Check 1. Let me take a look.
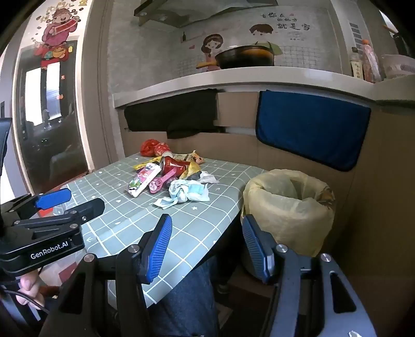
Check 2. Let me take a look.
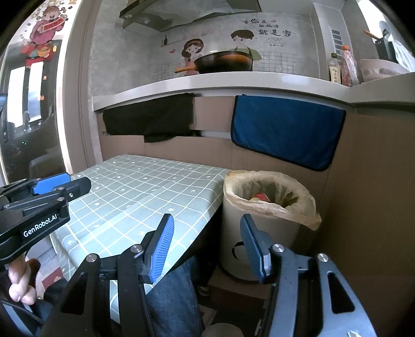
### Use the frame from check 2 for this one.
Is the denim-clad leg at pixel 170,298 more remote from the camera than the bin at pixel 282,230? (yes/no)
No.

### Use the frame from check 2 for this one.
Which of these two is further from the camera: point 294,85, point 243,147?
Point 243,147 is further.

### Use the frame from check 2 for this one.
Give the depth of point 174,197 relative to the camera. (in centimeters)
Around 40.5 cm.

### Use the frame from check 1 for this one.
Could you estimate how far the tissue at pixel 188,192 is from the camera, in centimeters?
37.1 cm.

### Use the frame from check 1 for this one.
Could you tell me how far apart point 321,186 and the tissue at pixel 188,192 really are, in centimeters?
35.6 cm or so.

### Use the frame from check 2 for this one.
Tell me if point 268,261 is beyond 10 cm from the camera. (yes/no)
No.

